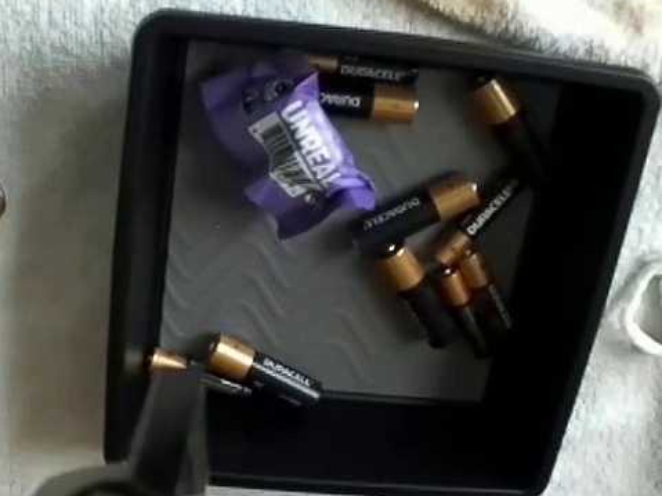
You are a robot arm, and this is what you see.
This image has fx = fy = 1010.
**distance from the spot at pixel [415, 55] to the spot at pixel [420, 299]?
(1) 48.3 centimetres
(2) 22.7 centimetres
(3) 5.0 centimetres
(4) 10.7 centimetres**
4

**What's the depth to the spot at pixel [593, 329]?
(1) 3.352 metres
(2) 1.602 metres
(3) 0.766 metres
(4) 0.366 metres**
4

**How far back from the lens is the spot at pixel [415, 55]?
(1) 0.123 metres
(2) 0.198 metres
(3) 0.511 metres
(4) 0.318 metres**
4

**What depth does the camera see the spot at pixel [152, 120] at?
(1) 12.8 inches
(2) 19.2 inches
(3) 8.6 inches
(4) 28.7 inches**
1

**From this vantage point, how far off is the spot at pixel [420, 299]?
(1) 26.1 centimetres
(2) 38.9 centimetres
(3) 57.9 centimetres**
2

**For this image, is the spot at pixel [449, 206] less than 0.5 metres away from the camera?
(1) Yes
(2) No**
1

